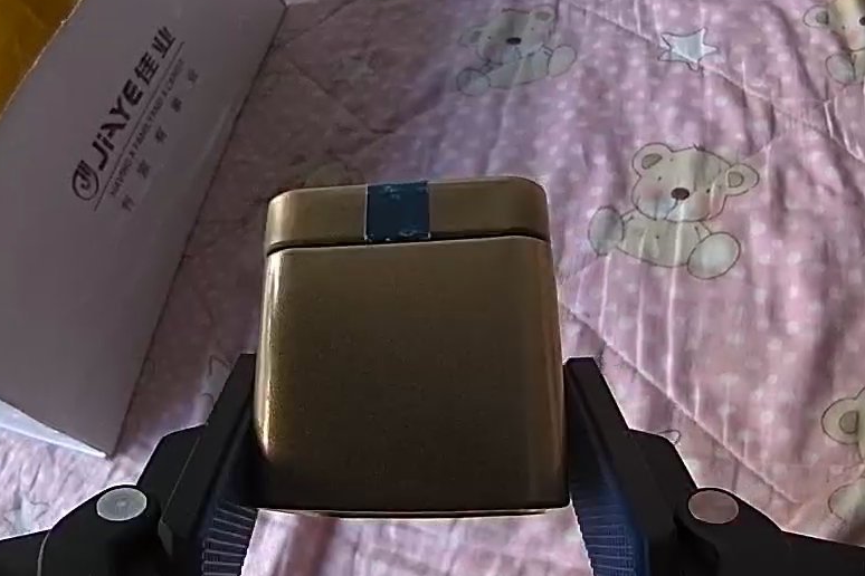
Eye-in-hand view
For my depth test, please say which of the gold tin and the box is the farther object. box
How broad is the gold tin? Measure in cm. Leave out the unit. 4.5
Estimate the real-world distance between the box seen at x=130, y=190 and the gold tin seen at x=409, y=346. Measure in cm. Leave out the unit. 25.3
